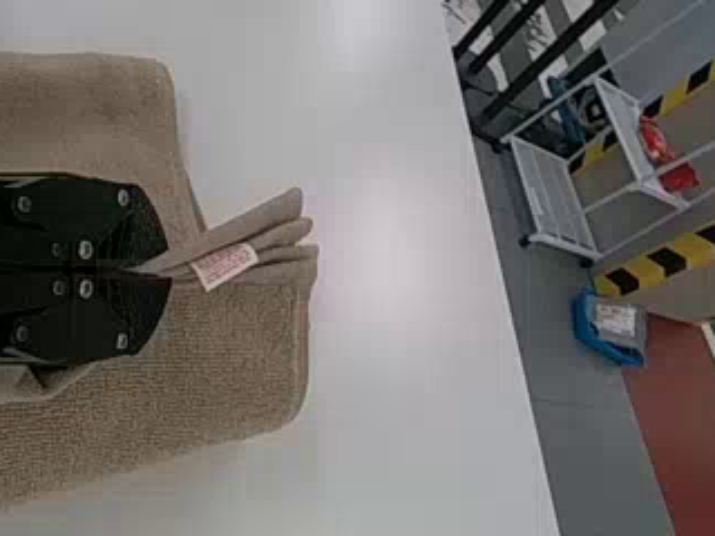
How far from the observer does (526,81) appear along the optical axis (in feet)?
7.05

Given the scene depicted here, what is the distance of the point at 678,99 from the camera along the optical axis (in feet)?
6.74

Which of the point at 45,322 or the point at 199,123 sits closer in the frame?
the point at 45,322

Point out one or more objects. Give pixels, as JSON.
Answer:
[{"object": "small white tag", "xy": [224, 264]}]

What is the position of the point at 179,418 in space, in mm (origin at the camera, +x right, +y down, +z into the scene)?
(-97, 82, 259)

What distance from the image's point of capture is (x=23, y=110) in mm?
277

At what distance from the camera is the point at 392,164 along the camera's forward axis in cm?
48.3

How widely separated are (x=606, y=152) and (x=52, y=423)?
2503mm

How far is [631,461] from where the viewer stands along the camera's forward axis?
1785 mm

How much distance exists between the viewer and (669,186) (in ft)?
5.90

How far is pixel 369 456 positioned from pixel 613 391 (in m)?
1.90

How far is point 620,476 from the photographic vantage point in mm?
1711

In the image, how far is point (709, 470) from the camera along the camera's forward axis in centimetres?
203.8

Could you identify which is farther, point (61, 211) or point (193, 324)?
point (193, 324)

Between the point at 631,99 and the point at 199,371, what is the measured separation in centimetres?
231.0

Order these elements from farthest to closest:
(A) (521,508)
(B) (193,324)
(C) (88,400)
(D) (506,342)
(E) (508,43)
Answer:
(E) (508,43)
(D) (506,342)
(A) (521,508)
(B) (193,324)
(C) (88,400)

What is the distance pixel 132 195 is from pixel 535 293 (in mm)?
1932

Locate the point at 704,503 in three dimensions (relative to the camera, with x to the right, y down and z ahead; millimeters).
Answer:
(1323, 900, 1910)
